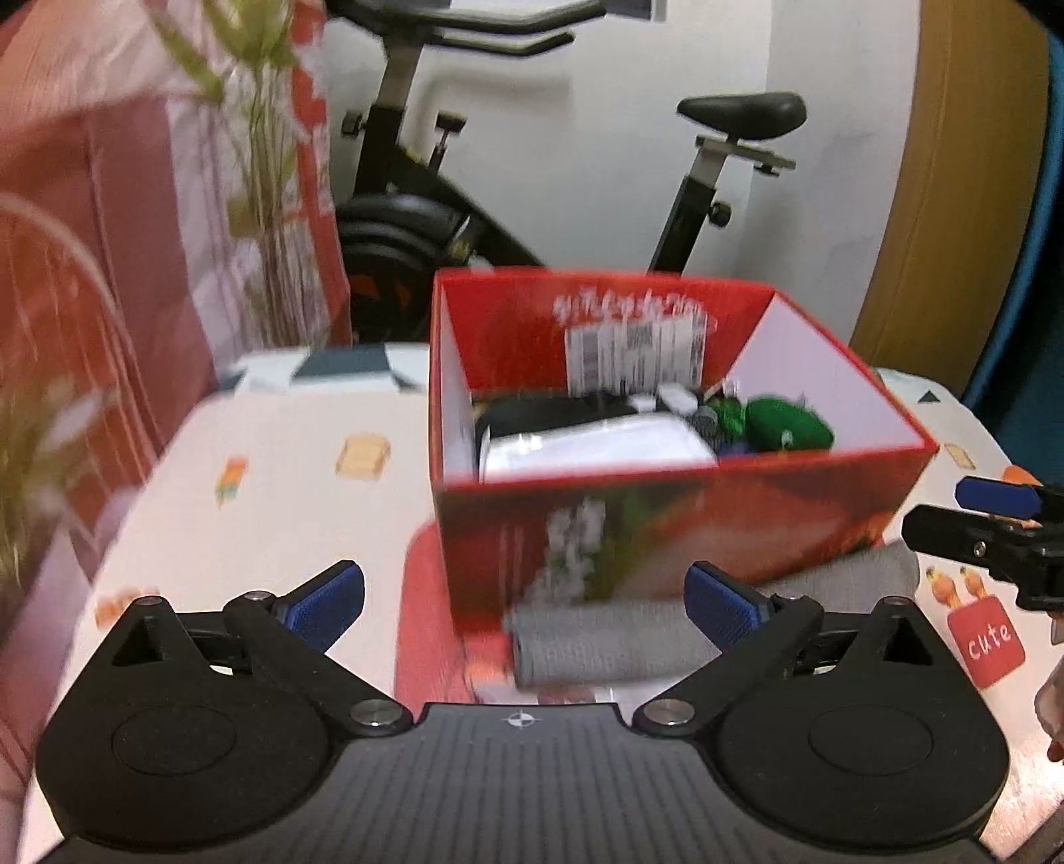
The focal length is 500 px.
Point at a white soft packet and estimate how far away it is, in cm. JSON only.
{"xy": [637, 442], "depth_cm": 30.8}
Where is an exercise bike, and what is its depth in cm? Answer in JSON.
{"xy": [407, 223], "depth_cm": 80.3}
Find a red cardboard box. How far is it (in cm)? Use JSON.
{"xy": [507, 331], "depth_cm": 38.9}
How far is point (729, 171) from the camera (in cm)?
99.0
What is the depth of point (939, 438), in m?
0.443
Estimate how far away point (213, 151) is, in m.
0.359
